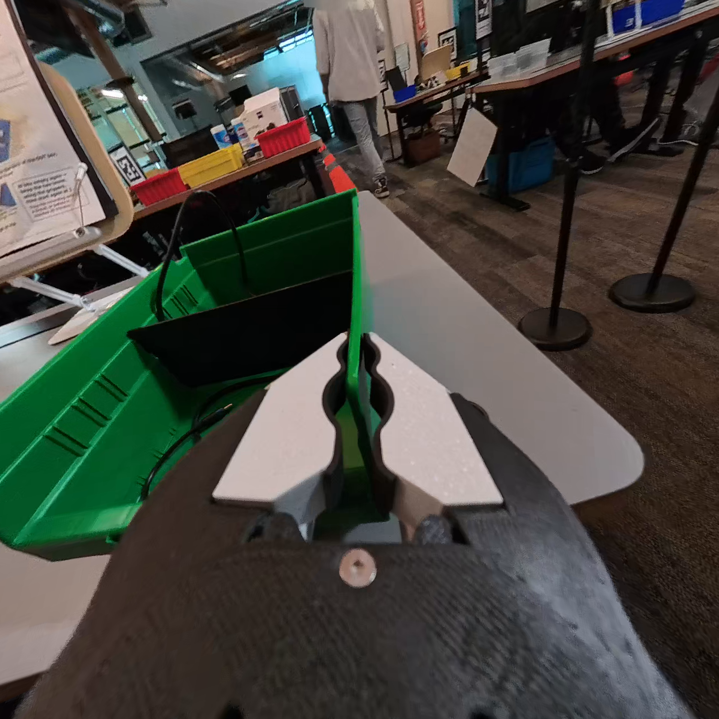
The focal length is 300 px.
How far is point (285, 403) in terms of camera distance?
0.293 ft

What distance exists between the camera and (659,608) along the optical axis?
59.2cm

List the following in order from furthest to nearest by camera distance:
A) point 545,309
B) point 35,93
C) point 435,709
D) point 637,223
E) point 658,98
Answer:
point 658,98
point 637,223
point 545,309
point 35,93
point 435,709

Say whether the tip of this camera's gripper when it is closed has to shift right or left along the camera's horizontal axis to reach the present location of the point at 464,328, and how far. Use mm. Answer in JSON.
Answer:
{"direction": "right", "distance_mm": 90}

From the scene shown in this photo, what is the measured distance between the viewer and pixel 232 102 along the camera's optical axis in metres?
4.404

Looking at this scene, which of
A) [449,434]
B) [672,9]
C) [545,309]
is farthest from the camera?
[672,9]

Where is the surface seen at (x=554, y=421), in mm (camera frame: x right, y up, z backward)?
(114, -37, -177)

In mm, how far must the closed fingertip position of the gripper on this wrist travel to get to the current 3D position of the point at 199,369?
188

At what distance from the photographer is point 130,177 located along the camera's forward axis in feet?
7.581

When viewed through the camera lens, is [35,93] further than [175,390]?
Yes

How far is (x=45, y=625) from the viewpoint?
0.176 m

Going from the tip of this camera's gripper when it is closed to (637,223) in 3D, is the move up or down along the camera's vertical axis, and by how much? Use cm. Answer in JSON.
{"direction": "up", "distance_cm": 68.0}

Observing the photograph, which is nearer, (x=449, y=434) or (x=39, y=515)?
(x=449, y=434)

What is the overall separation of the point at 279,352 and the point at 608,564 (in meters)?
0.860

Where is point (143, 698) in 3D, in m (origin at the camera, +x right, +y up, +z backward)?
(-0.027, -0.042, -0.038)

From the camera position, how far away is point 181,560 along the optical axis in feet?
0.177

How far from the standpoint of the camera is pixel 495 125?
79.50 inches

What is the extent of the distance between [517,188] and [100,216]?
8.555 feet

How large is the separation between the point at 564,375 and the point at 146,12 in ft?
26.236

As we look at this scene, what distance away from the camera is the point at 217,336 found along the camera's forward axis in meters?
0.248

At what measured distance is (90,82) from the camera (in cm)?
470.1

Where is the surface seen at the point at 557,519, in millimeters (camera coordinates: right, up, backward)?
(40, -32, -61)

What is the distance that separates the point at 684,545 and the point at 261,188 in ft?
7.052

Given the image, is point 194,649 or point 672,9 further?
point 672,9

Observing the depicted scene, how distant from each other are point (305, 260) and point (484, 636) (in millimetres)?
354

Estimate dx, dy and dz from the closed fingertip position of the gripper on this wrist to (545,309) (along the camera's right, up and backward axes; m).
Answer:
(0.755, 0.188, -1.076)

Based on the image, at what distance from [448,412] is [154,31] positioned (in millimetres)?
7930
